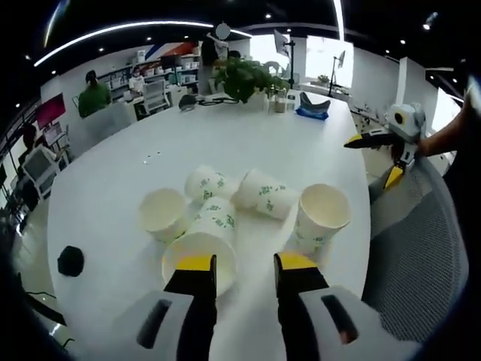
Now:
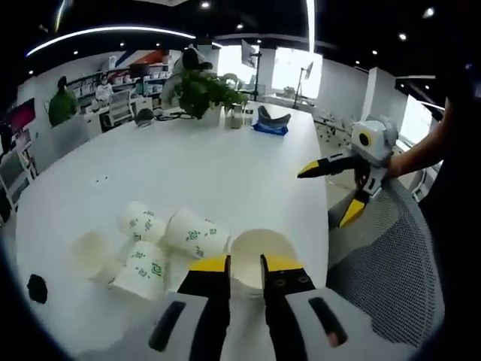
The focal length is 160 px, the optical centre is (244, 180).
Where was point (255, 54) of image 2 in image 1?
[289, 43]
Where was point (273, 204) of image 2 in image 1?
[323, 176]
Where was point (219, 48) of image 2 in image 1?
[249, 38]
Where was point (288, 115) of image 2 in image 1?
[328, 101]
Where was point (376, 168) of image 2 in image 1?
[409, 144]
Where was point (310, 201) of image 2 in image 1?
[354, 177]
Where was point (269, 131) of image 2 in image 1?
[311, 115]
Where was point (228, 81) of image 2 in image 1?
[270, 68]
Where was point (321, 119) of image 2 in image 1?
[355, 108]
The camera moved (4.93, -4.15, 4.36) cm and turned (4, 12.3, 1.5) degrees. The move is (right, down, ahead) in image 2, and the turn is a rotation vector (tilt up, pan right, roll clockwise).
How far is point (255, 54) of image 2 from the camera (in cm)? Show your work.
Same point in image 1: (289, 43)
Lens distortion: too large to triangulate
Depth by eye ≈ 169.4 cm
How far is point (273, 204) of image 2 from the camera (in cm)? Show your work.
Same point in image 1: (323, 176)
Lens distortion: too large to triangulate
Depth by eye ≈ 35.1 cm
